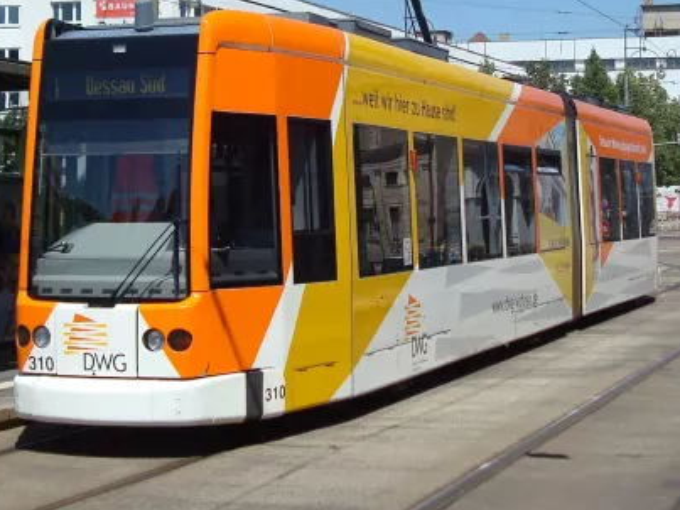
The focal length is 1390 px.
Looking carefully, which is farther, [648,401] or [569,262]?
[569,262]

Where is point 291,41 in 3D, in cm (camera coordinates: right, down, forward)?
(-39, -172, 1112)

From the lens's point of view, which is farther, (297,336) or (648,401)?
(648,401)

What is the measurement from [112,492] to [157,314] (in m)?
1.37

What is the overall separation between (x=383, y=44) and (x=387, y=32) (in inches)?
29.2

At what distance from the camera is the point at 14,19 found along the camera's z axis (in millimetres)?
78732

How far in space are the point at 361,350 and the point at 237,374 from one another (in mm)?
1877

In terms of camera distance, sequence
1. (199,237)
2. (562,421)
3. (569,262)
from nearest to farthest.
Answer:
(199,237) < (562,421) < (569,262)

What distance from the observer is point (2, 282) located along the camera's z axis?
15886 millimetres

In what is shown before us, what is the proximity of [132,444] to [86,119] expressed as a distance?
2685 mm

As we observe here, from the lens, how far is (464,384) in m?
15.2

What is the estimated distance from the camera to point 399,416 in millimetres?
12779

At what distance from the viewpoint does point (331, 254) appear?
11467mm

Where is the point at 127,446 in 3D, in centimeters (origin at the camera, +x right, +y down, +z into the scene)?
(-171, 153, 1135)

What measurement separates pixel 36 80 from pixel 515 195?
7.16 meters

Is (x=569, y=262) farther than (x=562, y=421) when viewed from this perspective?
Yes

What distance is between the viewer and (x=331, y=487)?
951cm

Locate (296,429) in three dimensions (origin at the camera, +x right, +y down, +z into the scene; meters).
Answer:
(-0.37, 1.48, 12.03)

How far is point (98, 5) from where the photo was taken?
71.6 meters

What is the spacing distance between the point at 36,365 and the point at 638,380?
7.09 m

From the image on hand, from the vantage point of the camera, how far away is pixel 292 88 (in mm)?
11084

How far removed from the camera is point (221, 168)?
10.5m

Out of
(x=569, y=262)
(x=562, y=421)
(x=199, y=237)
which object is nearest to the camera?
(x=199, y=237)
